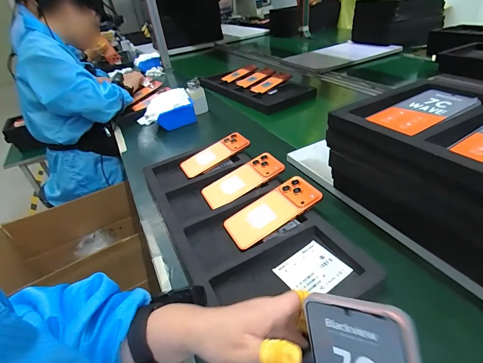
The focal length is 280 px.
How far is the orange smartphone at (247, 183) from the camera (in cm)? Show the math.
Edge pixels: (206, 201), (277, 160)
Actual size across the line of sight: about 16.5 cm
Apparent size = sqrt((277 - 206)^2 + (201 - 160)^2) = 82 px
Distance = focal length * actual size / apparent size = 280 * 16.5 / 82 = 56.3 cm
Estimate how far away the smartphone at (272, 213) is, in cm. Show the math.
Edge pixels: (231, 237), (312, 185)
Actual size across the line of sight: about 16.4 cm
Apparent size = sqrt((312 - 231)^2 + (237 - 185)^2) = 96 px
Distance = focal length * actual size / apparent size = 280 * 16.4 / 96 = 47.8 cm
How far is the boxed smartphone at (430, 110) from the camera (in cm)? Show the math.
Edge pixels: (366, 118), (480, 101)
Actual size across the line of sight: about 16.8 cm
Apparent size = sqrt((480 - 366)^2 + (118 - 101)^2) = 115 px
Distance = focal length * actual size / apparent size = 280 * 16.8 / 115 = 40.9 cm
